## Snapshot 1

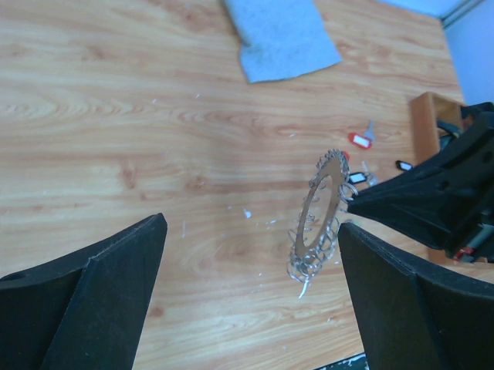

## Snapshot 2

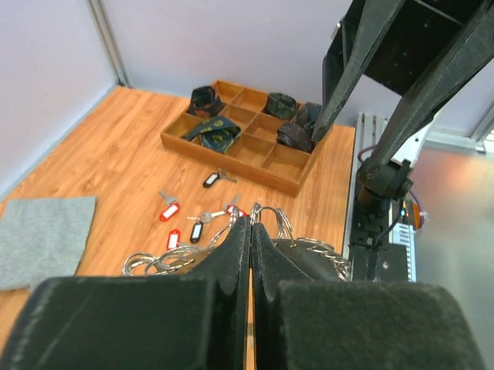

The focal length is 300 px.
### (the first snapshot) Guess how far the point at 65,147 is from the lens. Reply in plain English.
Measured from the camera, the point at 65,147 is 364 mm away.

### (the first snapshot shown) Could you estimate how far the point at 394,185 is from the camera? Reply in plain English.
In camera coordinates, the point at 394,185 has a depth of 242 mm.

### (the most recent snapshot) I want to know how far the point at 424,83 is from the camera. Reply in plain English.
The z-distance from the camera to the point at 424,83 is 144 mm.

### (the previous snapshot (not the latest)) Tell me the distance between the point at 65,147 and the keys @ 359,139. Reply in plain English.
The real-world distance between the point at 65,147 and the keys @ 359,139 is approximately 468 mm.

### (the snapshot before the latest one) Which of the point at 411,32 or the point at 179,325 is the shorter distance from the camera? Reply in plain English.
In the comparison between the point at 411,32 and the point at 179,325, the closer to the camera is the point at 179,325.

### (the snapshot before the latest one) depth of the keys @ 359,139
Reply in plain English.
Seen from the camera, the keys @ 359,139 lie at a depth of 555 mm.

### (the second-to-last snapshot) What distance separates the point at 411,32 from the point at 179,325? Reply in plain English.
The estimated distance from the point at 179,325 to the point at 411,32 is 808 mm.

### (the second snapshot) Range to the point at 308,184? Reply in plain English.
The estimated depth of the point at 308,184 from the camera is 666 mm.

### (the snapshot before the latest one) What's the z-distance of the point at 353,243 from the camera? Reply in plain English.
The image puts the point at 353,243 at a depth of 128 mm.

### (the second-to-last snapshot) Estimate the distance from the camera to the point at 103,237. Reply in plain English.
Relative to the camera, the point at 103,237 sits at a depth of 357 mm.

